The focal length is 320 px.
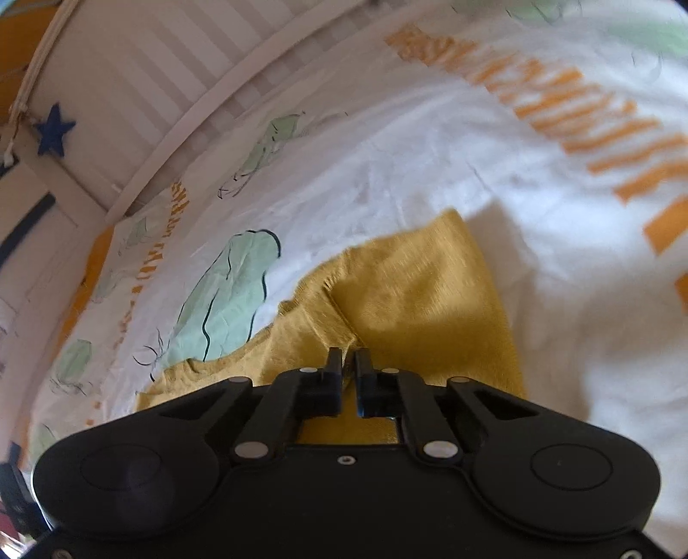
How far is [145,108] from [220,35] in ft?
1.19

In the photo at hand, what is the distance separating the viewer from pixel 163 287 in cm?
53.8

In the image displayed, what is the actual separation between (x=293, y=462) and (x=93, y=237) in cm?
137.9

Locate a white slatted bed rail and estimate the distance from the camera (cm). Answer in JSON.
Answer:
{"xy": [181, 86], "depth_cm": 77.9}

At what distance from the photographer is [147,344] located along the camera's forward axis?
432 mm

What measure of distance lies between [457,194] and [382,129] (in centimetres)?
17.3

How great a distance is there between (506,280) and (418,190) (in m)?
0.11

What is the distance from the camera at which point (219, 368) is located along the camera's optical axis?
10.33 inches

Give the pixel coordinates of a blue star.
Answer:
[54, 129]

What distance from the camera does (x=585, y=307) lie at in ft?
0.36

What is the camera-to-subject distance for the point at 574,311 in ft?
0.37

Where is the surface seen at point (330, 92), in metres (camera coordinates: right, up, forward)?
(-0.040, 0.423, 0.619)

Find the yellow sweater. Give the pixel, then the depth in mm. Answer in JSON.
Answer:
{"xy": [413, 301], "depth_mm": 160}

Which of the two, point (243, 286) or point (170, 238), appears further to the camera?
point (170, 238)

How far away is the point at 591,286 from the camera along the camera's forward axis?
112 mm

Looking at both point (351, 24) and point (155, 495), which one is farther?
point (351, 24)

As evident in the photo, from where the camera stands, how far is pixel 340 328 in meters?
0.17

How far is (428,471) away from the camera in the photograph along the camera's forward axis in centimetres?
5.1

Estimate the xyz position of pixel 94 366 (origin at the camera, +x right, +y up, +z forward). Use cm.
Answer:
(-60.1, -19.4, 56.7)

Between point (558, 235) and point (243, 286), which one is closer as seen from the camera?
point (558, 235)
